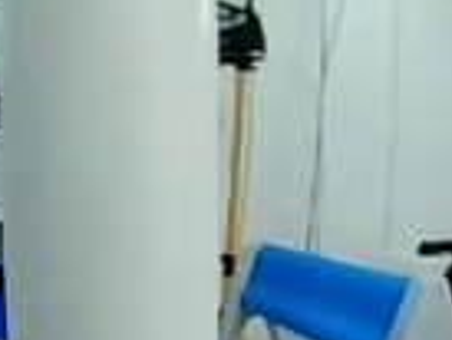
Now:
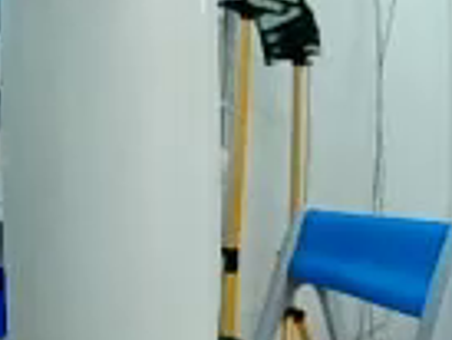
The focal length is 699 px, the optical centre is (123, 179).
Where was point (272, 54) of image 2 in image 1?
[221, 58]
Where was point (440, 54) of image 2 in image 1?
[384, 63]
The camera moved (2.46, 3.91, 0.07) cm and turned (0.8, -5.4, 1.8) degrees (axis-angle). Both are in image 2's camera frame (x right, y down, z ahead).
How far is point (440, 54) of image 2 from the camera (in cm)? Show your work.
In image 1: (384, 63)
Lens distortion: too large to triangulate
Depth: about 296.8 cm
